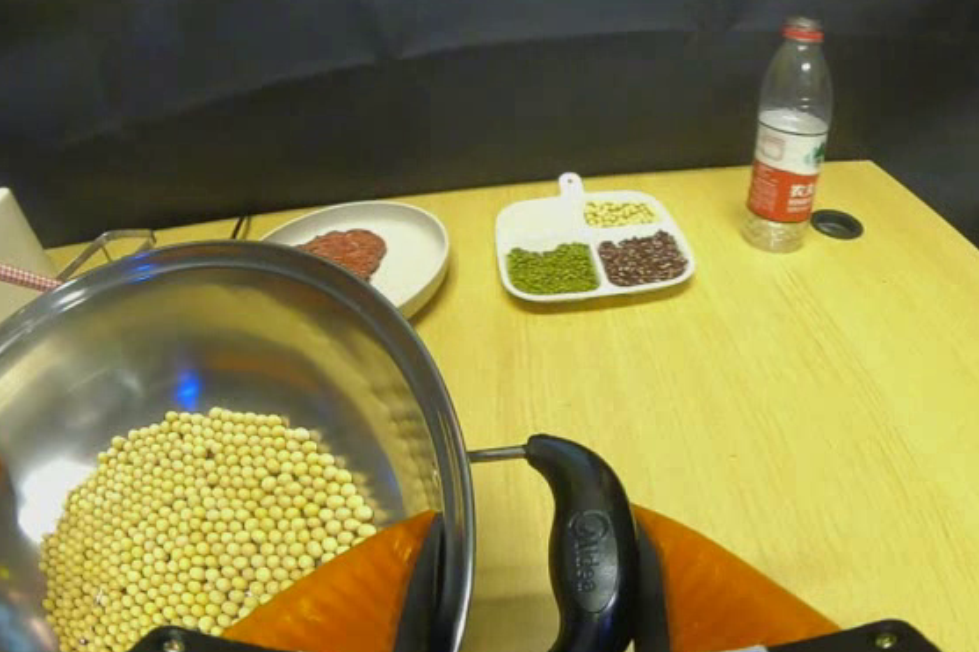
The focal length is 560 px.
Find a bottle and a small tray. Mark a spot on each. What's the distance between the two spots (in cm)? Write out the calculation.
Bottle: at (800, 97), depth ≈ 39.0 cm
Small tray: at (542, 224), depth ≈ 52.1 cm
Offset in the image plane ≈ 22.9 cm
Depth offset = 52.1 - 39.0 = 13.1 cm
Straight-line distance = √(offset in the image plane² + depth offset²) = √(22.9² + 13.1²) = 26.4 cm
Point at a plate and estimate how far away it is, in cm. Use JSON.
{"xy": [417, 250], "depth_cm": 50.8}
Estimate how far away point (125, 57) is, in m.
0.488
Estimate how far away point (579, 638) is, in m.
0.092
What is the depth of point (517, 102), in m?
0.555
